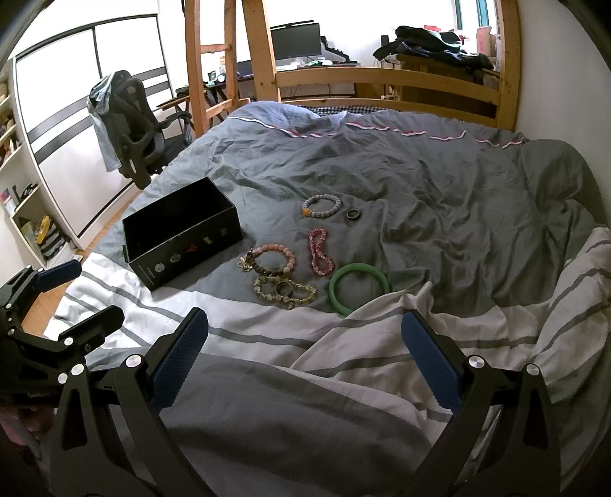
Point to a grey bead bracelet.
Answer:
[322,205]

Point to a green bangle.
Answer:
(359, 287)

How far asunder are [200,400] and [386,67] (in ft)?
6.953

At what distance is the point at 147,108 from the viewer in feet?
3.300

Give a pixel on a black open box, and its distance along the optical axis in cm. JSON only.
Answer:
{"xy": [183, 237], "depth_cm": 28.7}

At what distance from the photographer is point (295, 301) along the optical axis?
272 mm

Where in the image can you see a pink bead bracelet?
(273, 260)

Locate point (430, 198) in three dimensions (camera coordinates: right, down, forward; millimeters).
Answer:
(224, -87, 377)

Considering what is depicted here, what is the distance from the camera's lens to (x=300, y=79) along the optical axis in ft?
2.640

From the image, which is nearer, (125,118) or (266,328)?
(266,328)

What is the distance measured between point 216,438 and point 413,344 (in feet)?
0.487

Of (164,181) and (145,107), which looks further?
(145,107)

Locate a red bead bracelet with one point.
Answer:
(320, 252)

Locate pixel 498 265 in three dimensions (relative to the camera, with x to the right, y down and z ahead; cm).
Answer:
(25.6, 2.4, 23.5)

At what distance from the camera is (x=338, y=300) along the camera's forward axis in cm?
26.9

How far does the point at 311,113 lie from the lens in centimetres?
63.8

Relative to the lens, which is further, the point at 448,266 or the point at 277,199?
the point at 277,199

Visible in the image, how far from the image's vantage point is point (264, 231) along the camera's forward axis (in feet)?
1.174

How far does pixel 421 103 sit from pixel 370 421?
1.055 m

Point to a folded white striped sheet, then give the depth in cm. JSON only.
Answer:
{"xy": [380, 332], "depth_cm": 20.9}

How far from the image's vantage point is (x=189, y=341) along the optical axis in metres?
0.084

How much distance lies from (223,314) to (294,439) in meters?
0.169

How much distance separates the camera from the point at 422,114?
0.610m
